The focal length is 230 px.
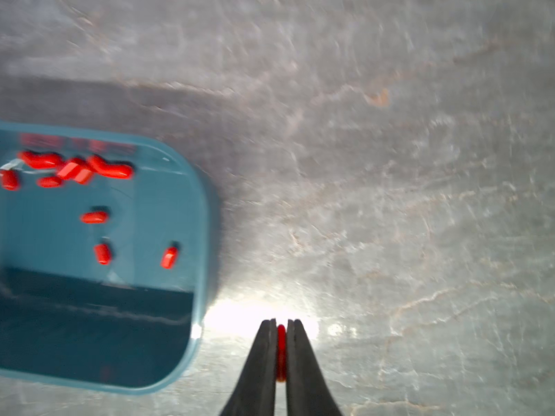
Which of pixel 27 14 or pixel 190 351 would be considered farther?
pixel 27 14

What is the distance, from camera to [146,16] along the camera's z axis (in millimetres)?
212

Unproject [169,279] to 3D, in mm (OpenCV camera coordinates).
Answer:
(-101, 62, 220)

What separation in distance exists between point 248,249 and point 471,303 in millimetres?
206

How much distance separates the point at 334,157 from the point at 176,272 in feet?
0.578

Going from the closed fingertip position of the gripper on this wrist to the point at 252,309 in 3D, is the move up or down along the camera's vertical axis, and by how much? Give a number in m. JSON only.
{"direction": "down", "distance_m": 0.040}

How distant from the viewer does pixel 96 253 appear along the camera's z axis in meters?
0.223

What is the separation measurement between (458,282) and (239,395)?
0.744 ft

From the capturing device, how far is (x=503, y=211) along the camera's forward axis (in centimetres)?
20.7

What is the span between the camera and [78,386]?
16.7cm

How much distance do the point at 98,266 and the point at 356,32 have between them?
1.029 ft

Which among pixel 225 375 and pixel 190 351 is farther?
pixel 225 375

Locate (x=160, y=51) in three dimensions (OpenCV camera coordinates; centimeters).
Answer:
(-10.8, -13.5, 21.4)

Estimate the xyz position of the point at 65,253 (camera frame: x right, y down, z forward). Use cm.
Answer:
(-20.2, 4.0, 22.4)

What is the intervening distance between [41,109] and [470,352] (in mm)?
452

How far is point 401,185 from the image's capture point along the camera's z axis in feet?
0.686

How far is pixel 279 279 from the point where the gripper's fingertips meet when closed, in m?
0.122

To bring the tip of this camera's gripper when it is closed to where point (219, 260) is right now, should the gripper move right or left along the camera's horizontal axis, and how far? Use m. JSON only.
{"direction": "left", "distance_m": 0.055}

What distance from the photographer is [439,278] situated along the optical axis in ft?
0.693

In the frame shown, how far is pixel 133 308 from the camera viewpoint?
8.79 inches

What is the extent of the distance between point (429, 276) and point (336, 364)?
4.48 inches

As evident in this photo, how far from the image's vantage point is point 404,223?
21.0cm

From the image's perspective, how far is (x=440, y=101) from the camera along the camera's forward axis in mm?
205

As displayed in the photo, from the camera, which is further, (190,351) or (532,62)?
(532,62)

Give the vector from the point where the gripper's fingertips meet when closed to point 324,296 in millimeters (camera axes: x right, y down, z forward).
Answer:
(43, 26, 120)
